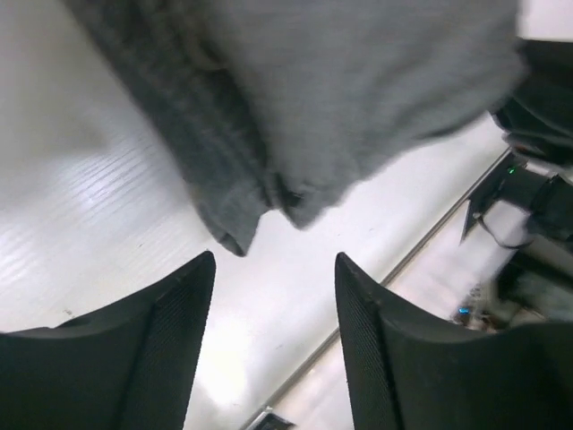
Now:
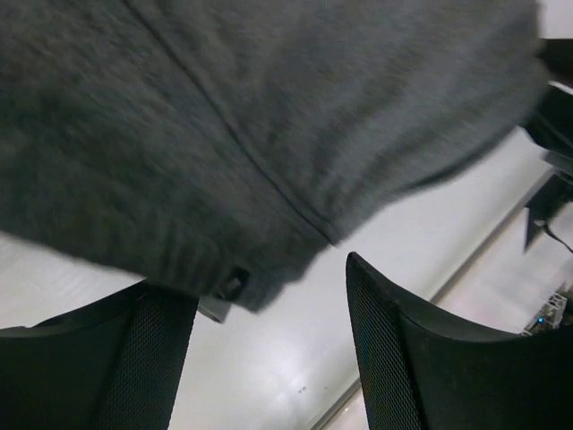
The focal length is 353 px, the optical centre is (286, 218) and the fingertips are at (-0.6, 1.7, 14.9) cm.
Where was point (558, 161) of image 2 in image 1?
[516, 141]
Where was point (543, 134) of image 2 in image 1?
[509, 118]
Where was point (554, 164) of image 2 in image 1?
[511, 145]
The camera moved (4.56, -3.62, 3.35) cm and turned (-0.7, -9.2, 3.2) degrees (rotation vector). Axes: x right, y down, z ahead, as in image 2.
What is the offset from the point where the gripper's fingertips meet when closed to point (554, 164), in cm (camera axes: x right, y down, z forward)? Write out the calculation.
Match in image 1: (511, 145)
Lens distortion: small
With the camera's turn undone = (511, 145) rotated by (0.7, 9.2, -3.2) degrees = (596, 115)
Shift in y = 115 − 164 = -49 px
Pixels from centre = 115 − 218 = -103 px
Depth = (focal length × move down − pixels from centre × move ahead) / shift = (353 × (-3.62) − (-103) × 3.35) / (-49) = (-1277.86 − (-345.05)) / (-49) = -932.81 / (-49) = 19.0 cm
Right of the camera ≈ 14.6 cm
Down from the camera ≈ -3.0 cm
From the fingertips = (right, down, depth) − fingertips = (14.6, -3.0, 19.0) − (-0.6, 1.7, 14.9) = (15.2, -4.7, 4.1) cm
If I closed now, would that point be between the fingertips? no
